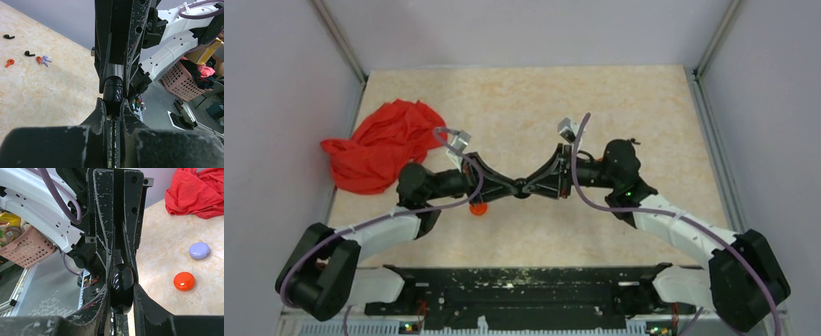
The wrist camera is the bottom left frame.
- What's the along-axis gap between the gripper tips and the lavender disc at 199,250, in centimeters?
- Roughly 20.3 cm.
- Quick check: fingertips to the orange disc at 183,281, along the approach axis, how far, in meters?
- Roughly 0.126 m.
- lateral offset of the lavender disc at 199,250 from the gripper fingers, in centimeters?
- Right 18.2 cm.
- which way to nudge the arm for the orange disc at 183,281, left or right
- Right.
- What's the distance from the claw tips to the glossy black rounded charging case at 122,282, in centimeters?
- Roughly 1.9 cm.
